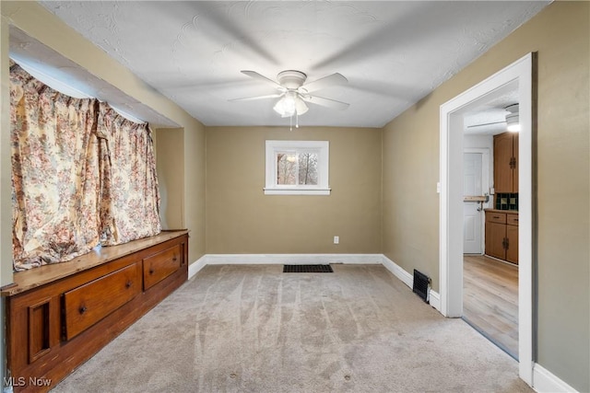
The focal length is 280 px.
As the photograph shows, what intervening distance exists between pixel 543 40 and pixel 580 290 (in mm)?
1404

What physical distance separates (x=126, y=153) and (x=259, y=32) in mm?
1979

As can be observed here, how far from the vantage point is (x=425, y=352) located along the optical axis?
6.66ft

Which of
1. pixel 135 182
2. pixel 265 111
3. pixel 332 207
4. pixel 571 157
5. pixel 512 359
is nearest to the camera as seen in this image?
pixel 571 157

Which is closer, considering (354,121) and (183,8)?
(183,8)

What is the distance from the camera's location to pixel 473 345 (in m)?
2.13

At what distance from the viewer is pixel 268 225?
4.56 meters

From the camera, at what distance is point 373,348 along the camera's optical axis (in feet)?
6.85

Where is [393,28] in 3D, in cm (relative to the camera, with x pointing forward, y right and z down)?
(178, 63, -108)

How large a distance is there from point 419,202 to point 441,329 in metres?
1.36

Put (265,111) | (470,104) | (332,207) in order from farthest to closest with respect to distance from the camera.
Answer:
(332,207) → (265,111) → (470,104)

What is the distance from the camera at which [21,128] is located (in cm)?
181

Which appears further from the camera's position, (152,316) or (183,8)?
(152,316)

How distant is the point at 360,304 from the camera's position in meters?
2.92

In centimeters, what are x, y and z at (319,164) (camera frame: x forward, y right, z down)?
(465, 41, -54)

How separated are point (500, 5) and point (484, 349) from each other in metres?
2.31

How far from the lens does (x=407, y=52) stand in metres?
2.10

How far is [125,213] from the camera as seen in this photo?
2842 mm

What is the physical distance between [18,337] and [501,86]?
3321 mm

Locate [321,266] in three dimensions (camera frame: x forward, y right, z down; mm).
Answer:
(4406, 417, 1113)

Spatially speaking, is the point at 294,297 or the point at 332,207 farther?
the point at 332,207

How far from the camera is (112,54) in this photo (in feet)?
6.98

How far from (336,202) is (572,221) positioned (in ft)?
10.6
